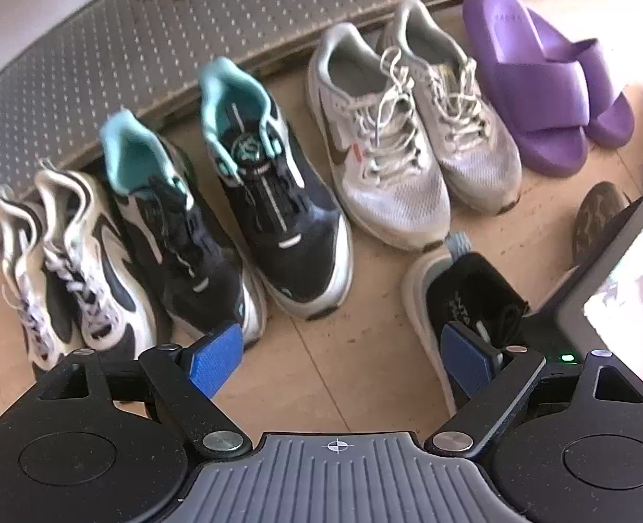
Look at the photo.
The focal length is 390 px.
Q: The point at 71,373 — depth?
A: Approximately 0.081 metres
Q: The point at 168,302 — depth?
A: Approximately 0.351 metres
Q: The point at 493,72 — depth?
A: Approximately 0.369 metres
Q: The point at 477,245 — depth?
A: Approximately 0.378 metres
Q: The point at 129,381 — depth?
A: Approximately 0.088 metres
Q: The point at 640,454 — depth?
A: Approximately 0.046 metres
